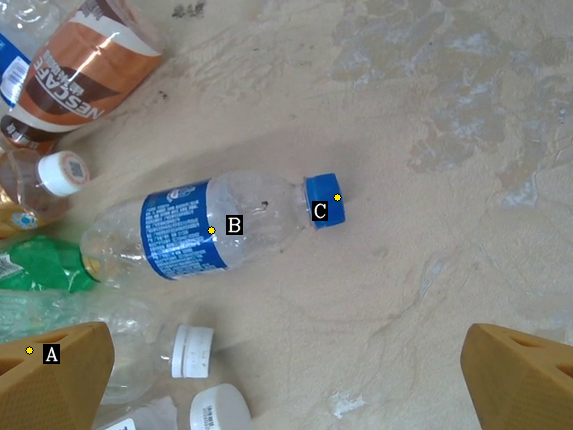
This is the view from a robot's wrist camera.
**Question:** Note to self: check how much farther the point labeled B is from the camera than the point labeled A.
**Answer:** 0.115 meters

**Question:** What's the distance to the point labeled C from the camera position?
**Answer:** 0.194 meters

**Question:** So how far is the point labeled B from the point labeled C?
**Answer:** 0.071 meters

